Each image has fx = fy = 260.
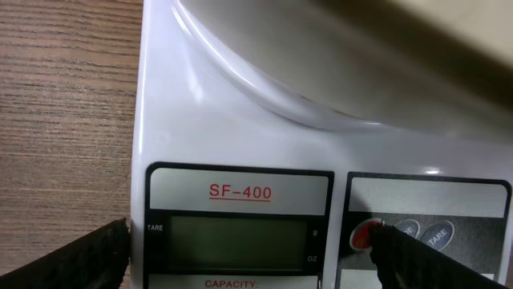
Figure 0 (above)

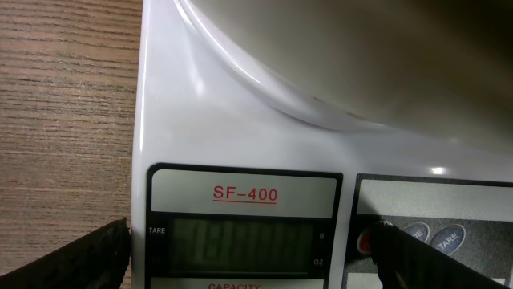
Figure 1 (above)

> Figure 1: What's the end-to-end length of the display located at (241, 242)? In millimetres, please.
50 millimeters
